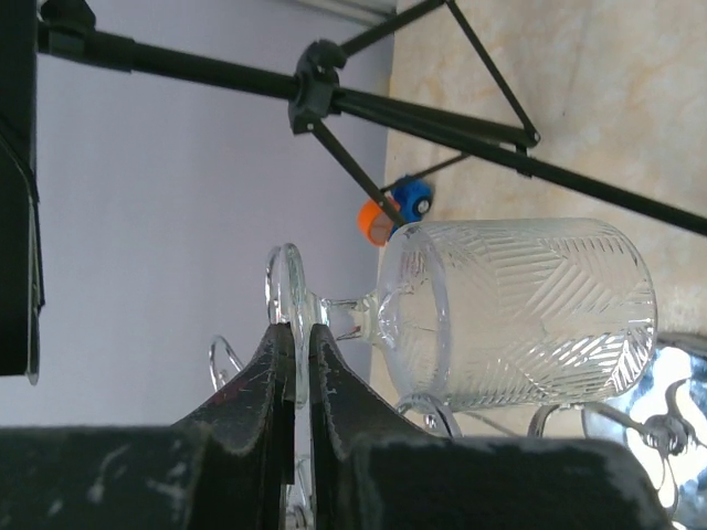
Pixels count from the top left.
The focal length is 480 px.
Which one is farther, camera-wise: point x=56, y=289 or point x=351, y=22?
Answer: point x=351, y=22
Assess if point x=171, y=265 is at a larger distance from the camera than point x=698, y=437. Return a boolean.
Answer: true
I want the depth gap: how far behind point x=192, y=437 is point x=514, y=422 in centimetres? Digits only.
Answer: 48.3
how far between point x=351, y=22 and point x=514, y=422
Report lengths in centimetres. Digits only.
Answer: 61.3
does the camera sit more than 20 cm from point x=642, y=136
Return a boolean.
Answer: true
Point x=192, y=437 to point x=698, y=437, how far in centimetres? Digits only.
Answer: 42.6
